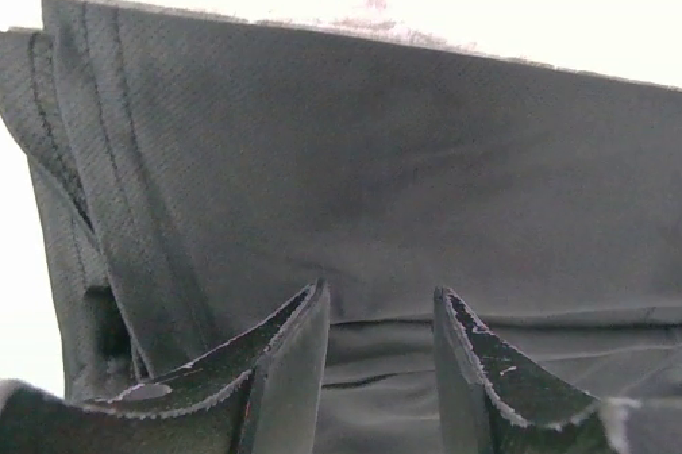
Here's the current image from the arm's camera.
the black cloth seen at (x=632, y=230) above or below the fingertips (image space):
above
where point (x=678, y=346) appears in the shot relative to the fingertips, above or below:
below
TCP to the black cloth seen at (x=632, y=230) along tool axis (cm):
5.7
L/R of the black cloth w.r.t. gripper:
right
